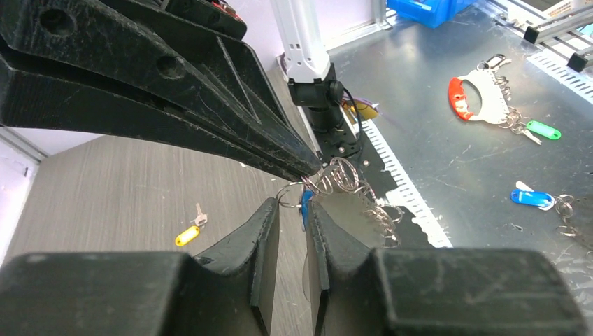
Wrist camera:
> Checking: how far is the surface at (38, 180) from the surface at (454, 80)? Measure in centimeters. Digits only.
103.4
> I'd like the distance from the camera to the surface at (38, 180). Measure in centimeters. Digits only.
78.1
> Need to know the nearer one: the surface at (319, 101) or the surface at (98, 136).
surface at (319, 101)
> Which object, the surface at (454, 80) or the surface at (397, 49), has more distance to the camera?
surface at (397, 49)
> The surface at (397, 49) is how far from the surface at (319, 101)? Measure in centimeters. Digits only.
33.5
